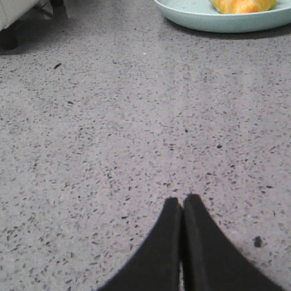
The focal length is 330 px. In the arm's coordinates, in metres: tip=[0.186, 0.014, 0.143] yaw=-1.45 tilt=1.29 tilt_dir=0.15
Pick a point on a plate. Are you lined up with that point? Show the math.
Plate: at (188, 5)
Where the gripper would land if lowered straight down: (195, 281)
Gap right in the picture ≈ 0.008 m (as if seen from straight overhead; perspective puts the point's pixel left of the landing spot)
Gap up in the picture ≈ 0.364 m
Picture right, in the arm's axes = (cos(yaw), sin(yaw)) = (cos(-1.45), sin(-1.45)) = (0.121, -0.993)
Picture up, in the arm's axes = (-sin(yaw), cos(yaw)) = (0.993, 0.121)
Move = gap right × picture right + gap up × picture up = 0.008 × (0.121, -0.993) + 0.364 × (0.993, 0.121) = (0.362, 0.036) m
Target = tip + move = (0.186, 0.014) + (0.362, 0.036) = (0.548, 0.050) m
Length of the move = √(0.362² + 0.036²) = 0.364 m
Lined up (within 0.02 m)? 0.364 ≥ 0.02, so no
